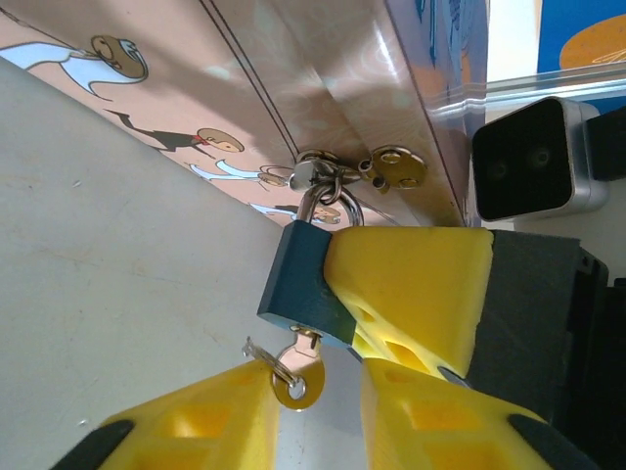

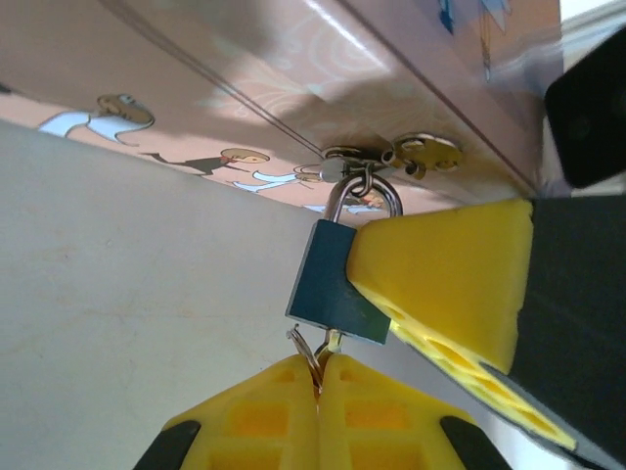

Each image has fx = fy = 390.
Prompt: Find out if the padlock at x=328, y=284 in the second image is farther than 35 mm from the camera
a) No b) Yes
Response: b) Yes

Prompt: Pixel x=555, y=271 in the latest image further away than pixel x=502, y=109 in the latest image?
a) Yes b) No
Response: b) No

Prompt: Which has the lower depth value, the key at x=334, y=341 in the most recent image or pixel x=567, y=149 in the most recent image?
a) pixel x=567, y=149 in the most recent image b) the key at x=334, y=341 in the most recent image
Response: b) the key at x=334, y=341 in the most recent image

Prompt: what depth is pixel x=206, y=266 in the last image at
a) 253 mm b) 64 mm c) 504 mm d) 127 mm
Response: d) 127 mm

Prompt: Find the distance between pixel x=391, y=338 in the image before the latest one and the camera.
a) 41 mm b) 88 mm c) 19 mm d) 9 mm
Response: b) 88 mm

